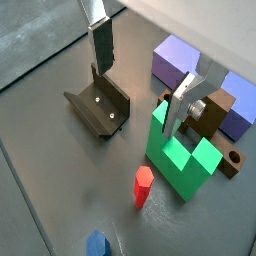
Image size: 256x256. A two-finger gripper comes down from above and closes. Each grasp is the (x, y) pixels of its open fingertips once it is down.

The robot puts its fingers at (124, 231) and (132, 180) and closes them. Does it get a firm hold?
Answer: No

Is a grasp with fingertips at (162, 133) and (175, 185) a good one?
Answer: No

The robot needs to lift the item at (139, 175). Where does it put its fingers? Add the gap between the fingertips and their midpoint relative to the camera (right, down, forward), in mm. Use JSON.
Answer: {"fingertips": [[128, 180], [158, 193]], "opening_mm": 44, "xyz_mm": [25, 61, 217]}

